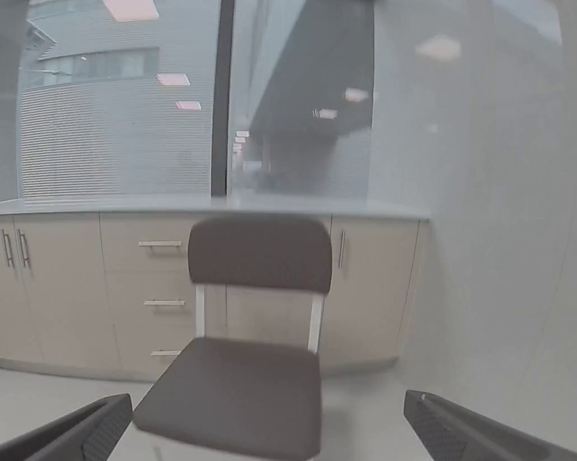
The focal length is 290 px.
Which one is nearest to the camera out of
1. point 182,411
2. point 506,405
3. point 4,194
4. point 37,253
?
point 182,411

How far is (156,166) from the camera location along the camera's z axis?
132.6 cm

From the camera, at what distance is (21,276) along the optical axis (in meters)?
0.84

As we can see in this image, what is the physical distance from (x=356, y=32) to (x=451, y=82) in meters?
0.77

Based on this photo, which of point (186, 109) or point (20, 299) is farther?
point (186, 109)

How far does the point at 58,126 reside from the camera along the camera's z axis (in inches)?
46.40

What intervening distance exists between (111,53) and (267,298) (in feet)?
4.58

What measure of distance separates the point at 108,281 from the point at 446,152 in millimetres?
1340

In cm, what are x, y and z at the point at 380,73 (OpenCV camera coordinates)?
(49.7, -83.8, 143.1)

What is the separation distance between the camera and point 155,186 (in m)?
1.34

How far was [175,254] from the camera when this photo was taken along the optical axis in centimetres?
95.5

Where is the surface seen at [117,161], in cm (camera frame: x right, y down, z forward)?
(-84.4, -36.0, 128.3)

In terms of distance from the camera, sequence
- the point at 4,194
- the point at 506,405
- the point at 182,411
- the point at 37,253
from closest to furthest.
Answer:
1. the point at 182,411
2. the point at 506,405
3. the point at 37,253
4. the point at 4,194

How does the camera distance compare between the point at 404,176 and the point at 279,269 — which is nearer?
the point at 279,269

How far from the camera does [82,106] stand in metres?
1.19

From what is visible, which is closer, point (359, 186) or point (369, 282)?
point (369, 282)

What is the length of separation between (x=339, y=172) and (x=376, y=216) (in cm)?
56.5

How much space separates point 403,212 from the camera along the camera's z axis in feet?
3.69

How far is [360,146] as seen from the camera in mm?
1561

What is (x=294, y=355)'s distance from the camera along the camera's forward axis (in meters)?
0.73

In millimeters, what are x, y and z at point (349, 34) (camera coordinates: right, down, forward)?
(349, -1083, 1431)

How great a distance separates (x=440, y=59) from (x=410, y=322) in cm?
109.2

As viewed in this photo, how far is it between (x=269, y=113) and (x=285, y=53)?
0.34 m
